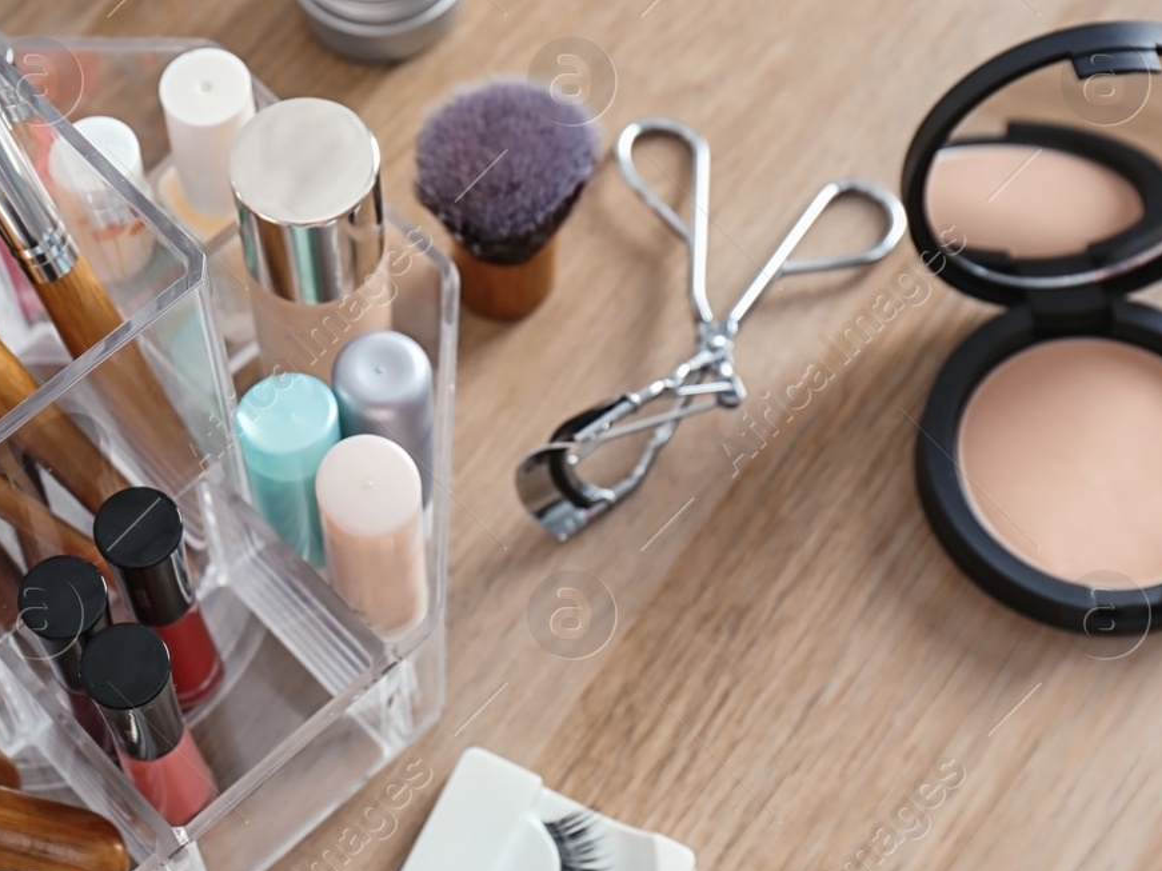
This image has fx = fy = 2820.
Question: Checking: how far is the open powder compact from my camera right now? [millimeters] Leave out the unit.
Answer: 601

